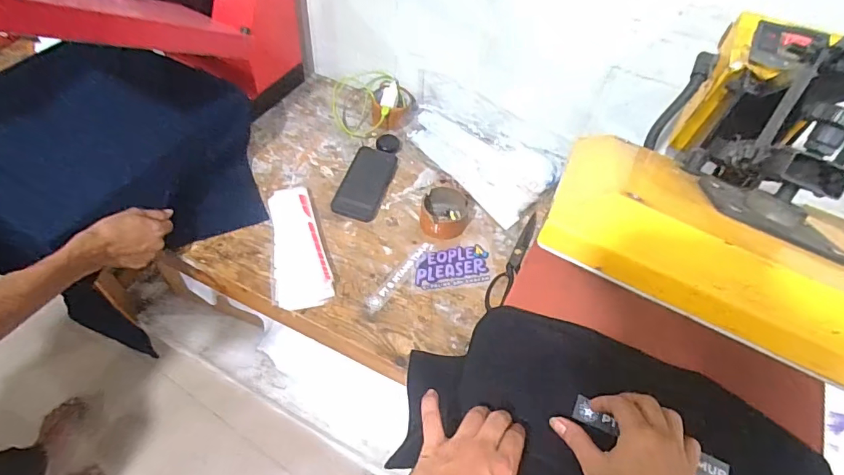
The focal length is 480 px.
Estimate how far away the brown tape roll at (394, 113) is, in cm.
99.7
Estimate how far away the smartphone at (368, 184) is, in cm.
90.4
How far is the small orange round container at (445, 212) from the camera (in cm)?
85.0
